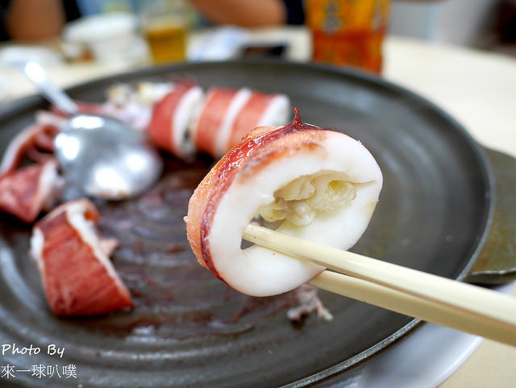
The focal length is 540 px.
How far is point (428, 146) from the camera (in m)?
0.423
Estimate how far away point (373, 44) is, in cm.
54.5
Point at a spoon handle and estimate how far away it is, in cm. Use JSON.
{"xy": [48, 88], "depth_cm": 52.5}
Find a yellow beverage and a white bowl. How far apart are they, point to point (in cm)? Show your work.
Yellow beverage: pixel (166, 41), depth ≈ 65.4 cm
White bowl: pixel (106, 36), depth ≈ 68.8 cm
Gap in the image plane ≈ 8.3 cm
Depth gap = 68.8 − 65.4 = 3.4 cm
Total distance = √(gap in the image plane² + depth gap²) = √(8.3² + 3.4²) = 9.0 cm
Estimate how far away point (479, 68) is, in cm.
57.4
